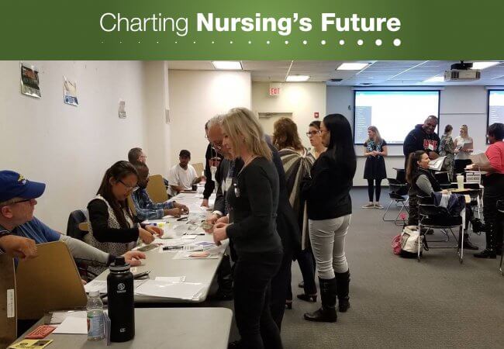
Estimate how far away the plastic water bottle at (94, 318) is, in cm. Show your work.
Endpoints: (94, 291), (96, 340)
Physical size ≈ 17.3 cm
Size in pixels = sqrt((96 - 94)^2 + (340 - 291)^2) = 49 px
Focal length ≈ 430 px
Distance = focal length * physical size / size in pixels = 430 * 17.3 / 49 = 151.8 cm
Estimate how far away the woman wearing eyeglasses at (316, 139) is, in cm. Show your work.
Endpoints: (312, 121), (318, 156)
Physical size ≈ 34.4 cm
Size in pixels = sqrt((318 - 312)^2 + (156 - 121)^2) = 36 px
Distance = focal length * physical size / size in pixels = 430 * 34.4 / 36 = 410.9 cm
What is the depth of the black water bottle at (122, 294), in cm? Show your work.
Endpoints: (120, 256), (121, 342)
Physical size ≈ 28.8 cm
Size in pixels = sqrt((121 - 120)^2 + (342 - 256)^2) = 86 px
Distance = focal length * physical size / size in pixels = 430 * 28.8 / 86 = 144.0 cm
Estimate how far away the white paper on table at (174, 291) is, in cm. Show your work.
Endpoints: (136, 287), (202, 292)
Physical size ≈ 31.1 cm
Size in pixels = sqrt((202 - 136)^2 + (292 - 287)^2) = 66 px
Distance = focal length * physical size / size in pixels = 430 * 31.1 / 66 = 202.6 cm
